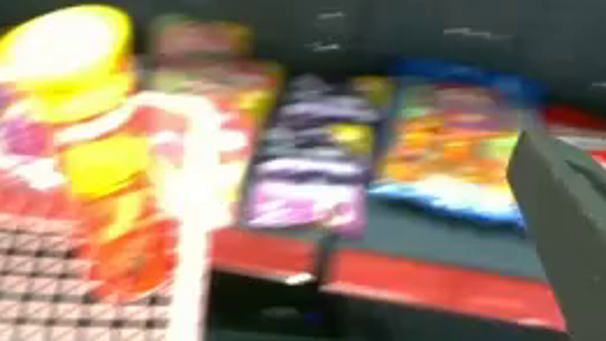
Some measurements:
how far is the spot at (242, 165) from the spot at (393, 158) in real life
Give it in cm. Around 15.6 cm, point to point.
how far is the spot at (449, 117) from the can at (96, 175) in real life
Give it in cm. Around 49.1 cm, point to point.
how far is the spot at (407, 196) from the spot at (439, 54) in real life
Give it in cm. Around 24.4 cm, point to point.
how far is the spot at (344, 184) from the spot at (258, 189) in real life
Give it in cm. Around 8.8 cm, point to point.
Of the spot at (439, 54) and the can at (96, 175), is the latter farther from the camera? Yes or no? No
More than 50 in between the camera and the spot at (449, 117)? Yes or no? No
